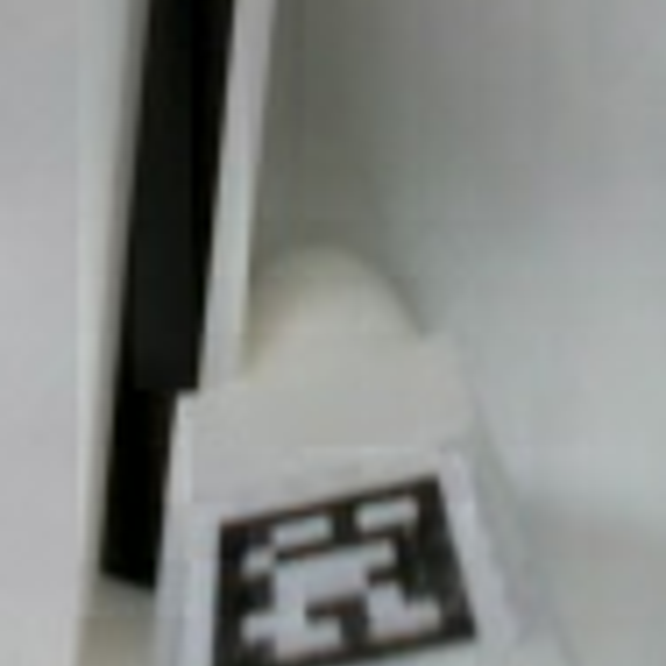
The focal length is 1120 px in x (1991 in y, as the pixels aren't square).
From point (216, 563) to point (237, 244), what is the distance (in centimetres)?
3.2

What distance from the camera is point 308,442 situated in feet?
0.360

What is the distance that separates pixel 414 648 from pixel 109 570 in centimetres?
6.8

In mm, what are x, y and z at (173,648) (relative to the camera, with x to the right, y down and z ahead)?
(-12, 14, 86)

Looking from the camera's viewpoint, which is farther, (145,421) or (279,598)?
(145,421)

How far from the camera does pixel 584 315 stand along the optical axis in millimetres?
151

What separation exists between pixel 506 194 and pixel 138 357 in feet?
0.162

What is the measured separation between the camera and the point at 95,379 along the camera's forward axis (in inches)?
4.86

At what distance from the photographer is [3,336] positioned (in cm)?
12.1

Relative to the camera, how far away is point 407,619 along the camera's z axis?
0.282ft

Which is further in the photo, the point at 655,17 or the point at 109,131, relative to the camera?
the point at 655,17

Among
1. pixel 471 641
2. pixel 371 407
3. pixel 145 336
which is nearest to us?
pixel 471 641

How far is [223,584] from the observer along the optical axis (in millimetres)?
92

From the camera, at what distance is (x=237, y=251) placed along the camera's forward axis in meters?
0.123

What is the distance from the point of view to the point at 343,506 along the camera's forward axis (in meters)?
0.100

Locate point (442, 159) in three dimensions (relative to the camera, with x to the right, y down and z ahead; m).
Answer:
(0.014, -0.013, 0.147)

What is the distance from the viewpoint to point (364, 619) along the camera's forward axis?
3.41 inches

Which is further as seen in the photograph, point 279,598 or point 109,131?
point 109,131

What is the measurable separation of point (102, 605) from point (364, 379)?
0.038 metres

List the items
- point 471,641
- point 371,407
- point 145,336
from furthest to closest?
point 145,336 → point 371,407 → point 471,641

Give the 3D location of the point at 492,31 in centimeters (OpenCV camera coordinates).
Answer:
(2.0, -2.2, 14.5)

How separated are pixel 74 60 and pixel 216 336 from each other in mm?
23
